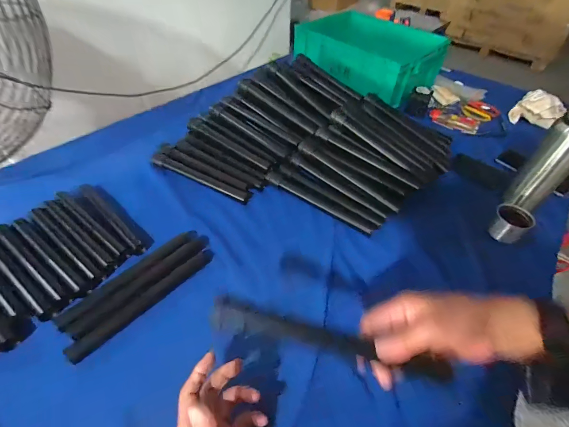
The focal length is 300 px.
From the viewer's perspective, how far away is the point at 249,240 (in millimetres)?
561

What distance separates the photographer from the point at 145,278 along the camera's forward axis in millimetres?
486

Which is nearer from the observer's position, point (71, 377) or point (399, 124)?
point (71, 377)

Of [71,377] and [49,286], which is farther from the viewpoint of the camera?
[49,286]

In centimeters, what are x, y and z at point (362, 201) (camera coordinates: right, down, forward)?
(16.0, -2.4, 61.0)

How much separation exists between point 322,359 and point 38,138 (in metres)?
0.922

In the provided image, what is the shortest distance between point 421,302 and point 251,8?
1.299m

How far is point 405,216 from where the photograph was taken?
59.3cm

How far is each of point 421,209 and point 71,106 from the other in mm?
993

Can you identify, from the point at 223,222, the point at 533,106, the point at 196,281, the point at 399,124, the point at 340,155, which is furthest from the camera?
the point at 533,106

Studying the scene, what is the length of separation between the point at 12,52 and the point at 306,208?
0.623 m

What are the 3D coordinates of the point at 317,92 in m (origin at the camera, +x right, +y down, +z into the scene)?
(0.087, -0.311, 0.770)

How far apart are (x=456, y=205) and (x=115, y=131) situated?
966mm

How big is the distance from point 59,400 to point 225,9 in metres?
1.252

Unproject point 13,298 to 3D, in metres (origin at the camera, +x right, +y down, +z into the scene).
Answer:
(-0.405, 0.126, 0.453)

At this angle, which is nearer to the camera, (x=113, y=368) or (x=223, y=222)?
(x=113, y=368)

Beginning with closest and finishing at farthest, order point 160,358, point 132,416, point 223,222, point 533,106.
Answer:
point 132,416 < point 160,358 < point 223,222 < point 533,106

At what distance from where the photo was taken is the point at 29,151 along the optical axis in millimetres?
810

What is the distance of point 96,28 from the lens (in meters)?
0.911

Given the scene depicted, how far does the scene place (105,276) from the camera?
494 millimetres

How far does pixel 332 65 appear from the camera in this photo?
0.950m

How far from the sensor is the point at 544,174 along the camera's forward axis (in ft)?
1.893

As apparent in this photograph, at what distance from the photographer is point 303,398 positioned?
1.259 feet
